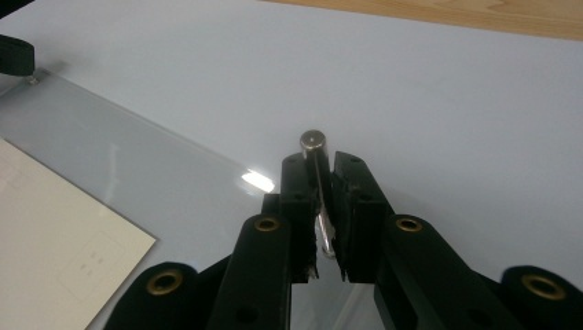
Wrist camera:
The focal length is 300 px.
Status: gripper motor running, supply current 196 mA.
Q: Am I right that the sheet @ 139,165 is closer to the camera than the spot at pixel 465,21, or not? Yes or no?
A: Yes
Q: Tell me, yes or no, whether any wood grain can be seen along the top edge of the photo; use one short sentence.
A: Yes, a strip of light wood is visible there.
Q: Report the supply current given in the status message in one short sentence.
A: The supply current is 196 mA.
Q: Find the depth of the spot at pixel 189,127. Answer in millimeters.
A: Approximately 190mm
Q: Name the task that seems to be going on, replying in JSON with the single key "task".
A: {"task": "gripping a small metal pin"}
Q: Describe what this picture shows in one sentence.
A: A black gripper holds a shiny metal pin upright between its jaws above a pale surface, with a clear sheet and a cream-coloured piece on the left and a strip of light wood at the top.
